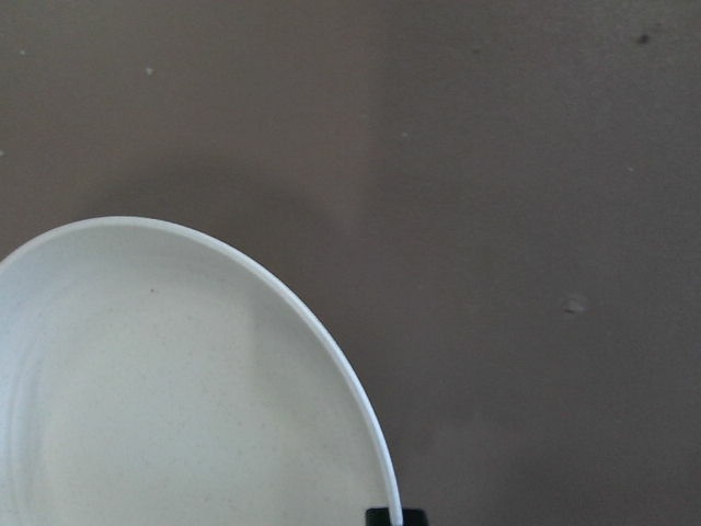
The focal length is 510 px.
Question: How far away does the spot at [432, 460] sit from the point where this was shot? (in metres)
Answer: about 0.195 m

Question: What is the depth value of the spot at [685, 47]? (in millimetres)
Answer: about 167 mm

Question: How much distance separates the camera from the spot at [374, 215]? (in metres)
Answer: about 0.201 m

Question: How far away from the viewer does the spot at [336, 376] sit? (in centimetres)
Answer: about 18.7 cm

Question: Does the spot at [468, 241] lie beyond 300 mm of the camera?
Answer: no

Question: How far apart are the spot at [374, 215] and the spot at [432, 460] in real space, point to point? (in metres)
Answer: about 0.098 m

